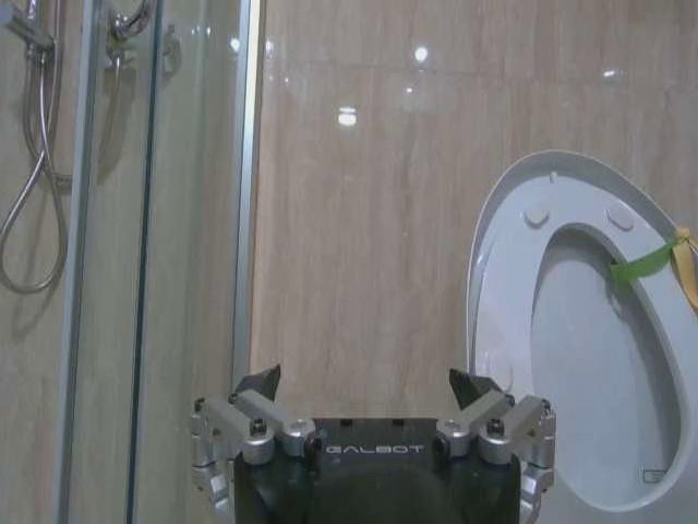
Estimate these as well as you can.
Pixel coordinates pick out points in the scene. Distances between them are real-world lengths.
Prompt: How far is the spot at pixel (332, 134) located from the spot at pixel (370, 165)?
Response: Roughly 107 mm.

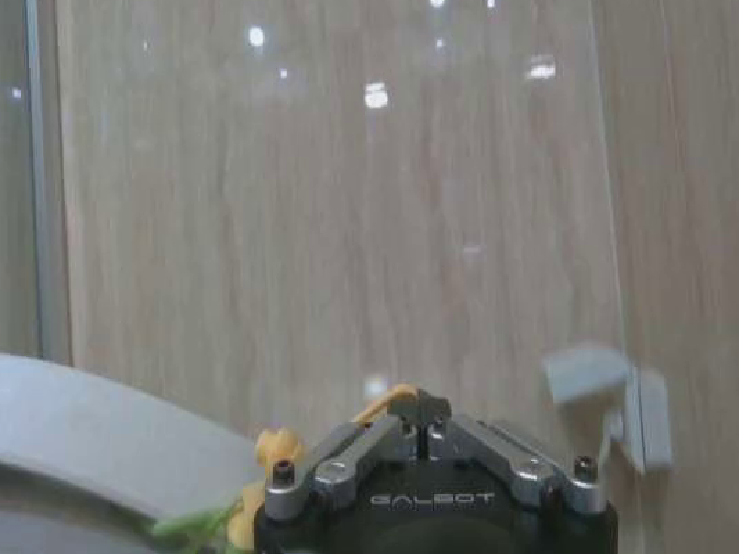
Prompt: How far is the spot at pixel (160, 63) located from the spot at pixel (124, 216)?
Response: Roughly 230 mm.

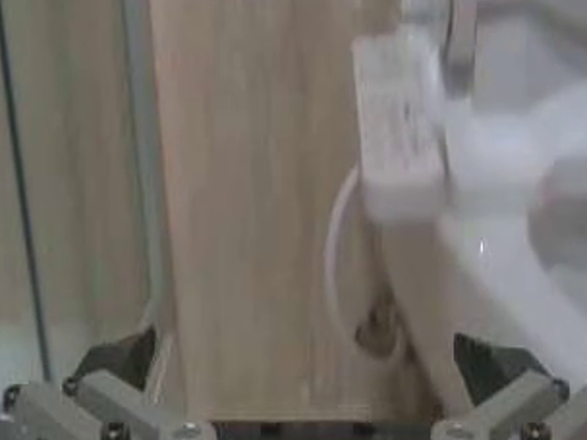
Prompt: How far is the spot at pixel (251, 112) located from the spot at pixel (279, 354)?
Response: Roughly 298 mm.

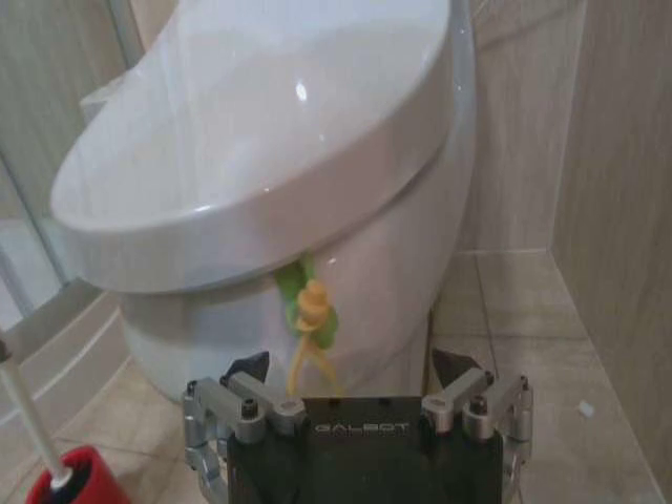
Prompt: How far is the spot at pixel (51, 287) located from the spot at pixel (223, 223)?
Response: Roughly 819 mm.

